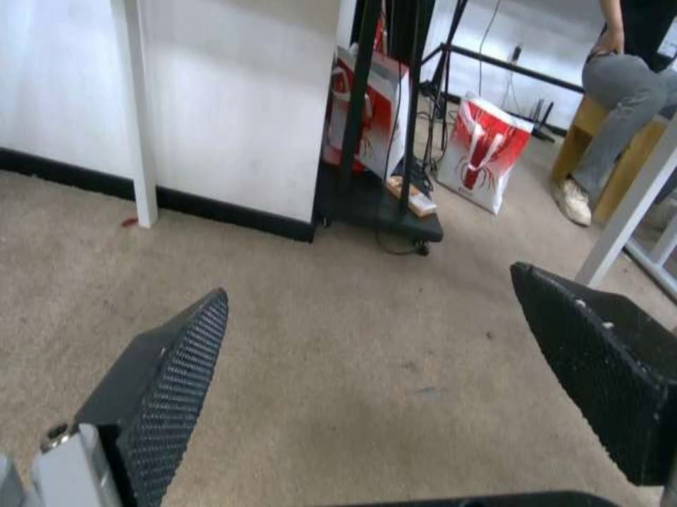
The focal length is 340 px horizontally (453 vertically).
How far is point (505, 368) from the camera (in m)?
0.854
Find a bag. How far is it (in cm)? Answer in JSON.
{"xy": [487, 139], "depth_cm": 138.8}
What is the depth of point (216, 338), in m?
0.110
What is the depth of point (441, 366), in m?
0.809
